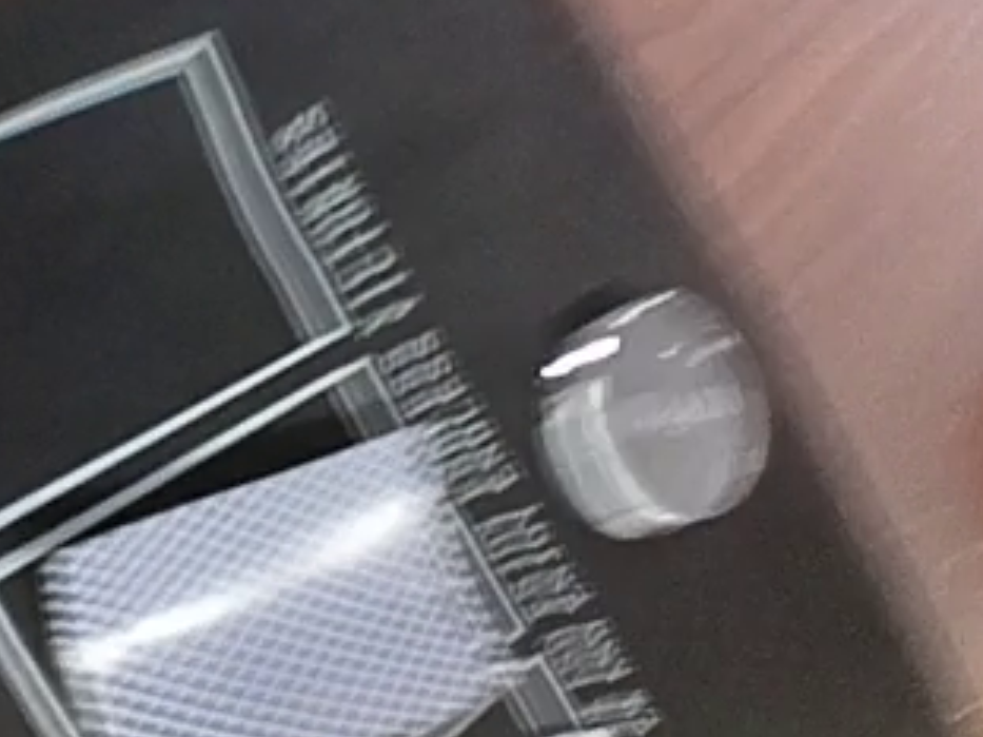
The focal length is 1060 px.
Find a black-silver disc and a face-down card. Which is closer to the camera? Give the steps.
Black-silver disc: at (652, 415), depth ≈ 26.0 cm
Face-down card: at (267, 646), depth ≈ 19.8 cm
Compare the depths: 19.8 < 26.0
Closer to the camera: face-down card
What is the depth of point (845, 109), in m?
0.376
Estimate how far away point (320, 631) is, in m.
0.204
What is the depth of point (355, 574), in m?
0.212
